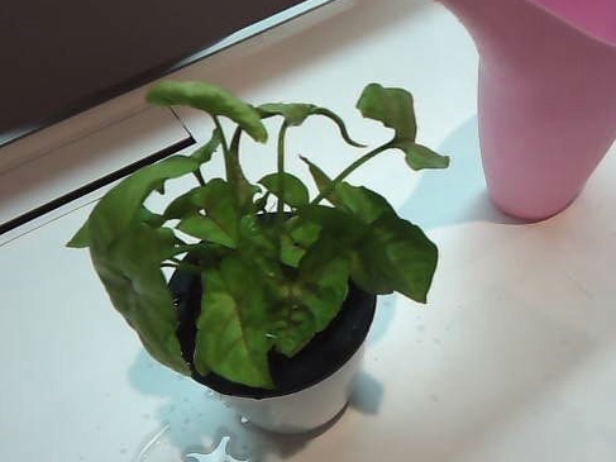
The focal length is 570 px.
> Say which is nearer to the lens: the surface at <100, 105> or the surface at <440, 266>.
surface at <440, 266>
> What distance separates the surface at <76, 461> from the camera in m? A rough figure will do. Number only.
0.43
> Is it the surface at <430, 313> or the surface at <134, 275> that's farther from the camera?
surface at <430, 313>
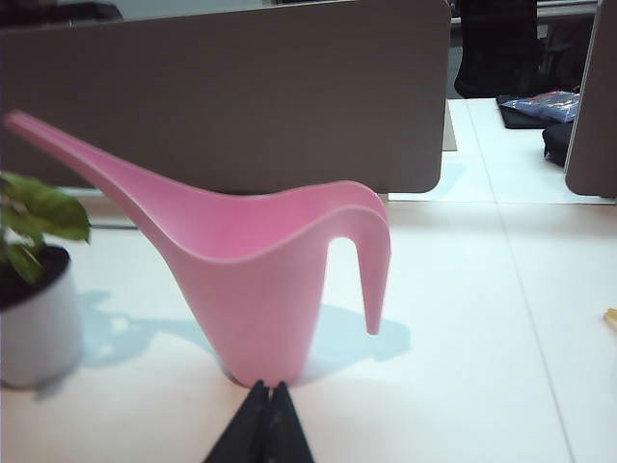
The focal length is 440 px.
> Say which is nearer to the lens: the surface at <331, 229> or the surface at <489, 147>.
surface at <331, 229>
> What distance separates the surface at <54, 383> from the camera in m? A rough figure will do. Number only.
0.50
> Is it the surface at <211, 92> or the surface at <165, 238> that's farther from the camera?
surface at <211, 92>
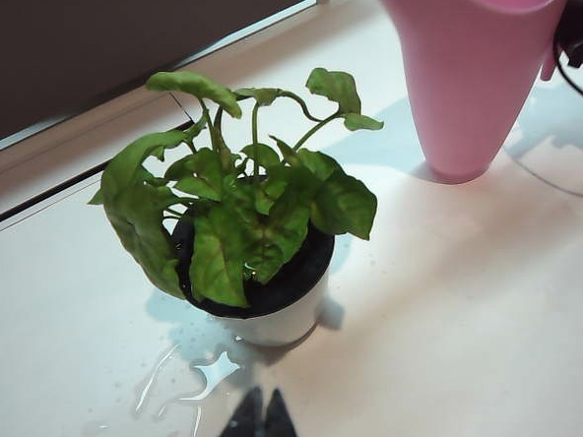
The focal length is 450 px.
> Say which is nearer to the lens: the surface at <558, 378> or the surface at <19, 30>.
surface at <558, 378>
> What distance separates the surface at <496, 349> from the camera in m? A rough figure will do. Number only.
0.40
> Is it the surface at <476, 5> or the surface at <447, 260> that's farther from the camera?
surface at <447, 260>
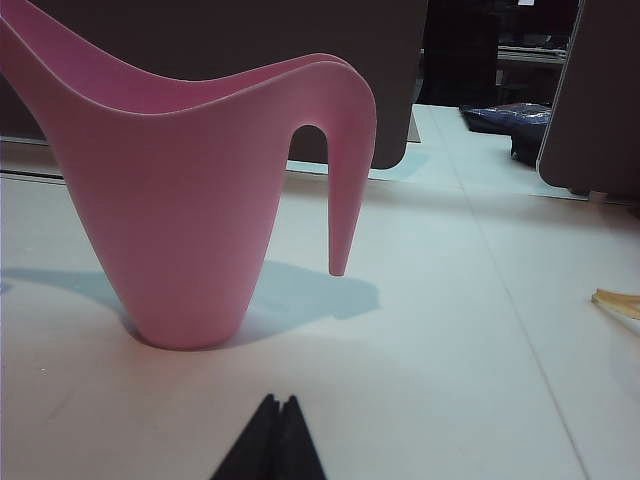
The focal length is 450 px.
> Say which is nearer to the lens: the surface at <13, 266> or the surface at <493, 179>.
surface at <13, 266>
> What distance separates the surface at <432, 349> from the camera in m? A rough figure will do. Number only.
0.37
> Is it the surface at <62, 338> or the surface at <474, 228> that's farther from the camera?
surface at <474, 228>
